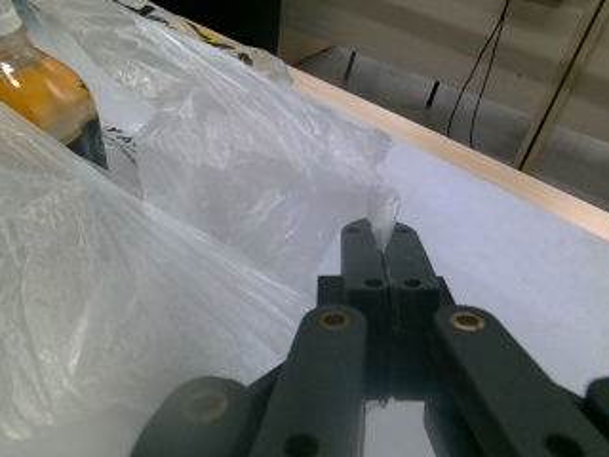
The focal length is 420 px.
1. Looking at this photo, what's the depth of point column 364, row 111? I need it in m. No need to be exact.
Roughly 0.46 m.
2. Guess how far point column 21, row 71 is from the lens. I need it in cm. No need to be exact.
Roughly 16 cm.
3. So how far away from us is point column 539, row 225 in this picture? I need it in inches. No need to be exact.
Roughly 12 in.
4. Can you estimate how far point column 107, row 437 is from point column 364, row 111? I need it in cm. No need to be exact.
Roughly 38 cm.
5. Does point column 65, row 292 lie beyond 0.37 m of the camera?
No.
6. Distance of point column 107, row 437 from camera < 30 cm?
Yes.
